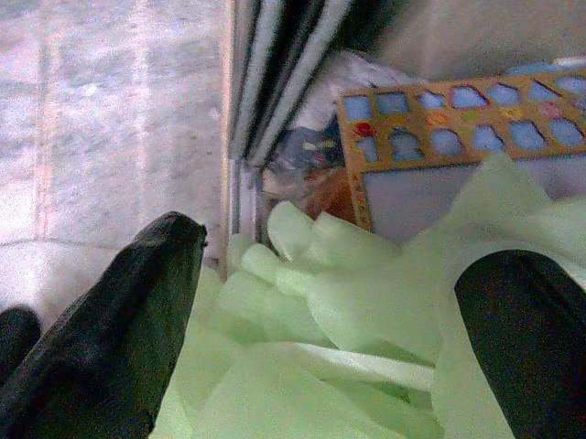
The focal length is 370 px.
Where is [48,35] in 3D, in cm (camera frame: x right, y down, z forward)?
(-43.0, -32.2, 65.4)

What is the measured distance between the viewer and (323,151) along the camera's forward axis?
42.3 centimetres

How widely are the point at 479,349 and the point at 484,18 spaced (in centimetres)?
31.2

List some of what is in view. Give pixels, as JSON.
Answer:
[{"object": "pale green cloth", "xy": [339, 347]}]

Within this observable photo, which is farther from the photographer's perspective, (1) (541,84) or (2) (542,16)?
(1) (541,84)

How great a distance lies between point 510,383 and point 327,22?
0.637 ft

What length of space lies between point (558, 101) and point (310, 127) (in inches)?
9.34

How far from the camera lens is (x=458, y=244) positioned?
0.097 m

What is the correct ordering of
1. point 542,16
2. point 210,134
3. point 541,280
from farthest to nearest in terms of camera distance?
point 210,134, point 542,16, point 541,280

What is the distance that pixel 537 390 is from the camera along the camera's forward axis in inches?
2.70

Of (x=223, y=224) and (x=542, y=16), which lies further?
(x=223, y=224)

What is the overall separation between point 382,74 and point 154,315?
37.2 cm

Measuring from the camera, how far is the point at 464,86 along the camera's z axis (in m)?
0.374

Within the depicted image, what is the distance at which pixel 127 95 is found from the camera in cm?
67.3

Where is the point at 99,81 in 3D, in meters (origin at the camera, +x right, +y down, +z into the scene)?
(-0.348, -0.244, 0.664)

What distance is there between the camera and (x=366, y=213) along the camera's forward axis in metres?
0.322

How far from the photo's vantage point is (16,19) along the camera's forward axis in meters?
0.645

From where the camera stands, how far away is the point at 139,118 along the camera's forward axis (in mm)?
674
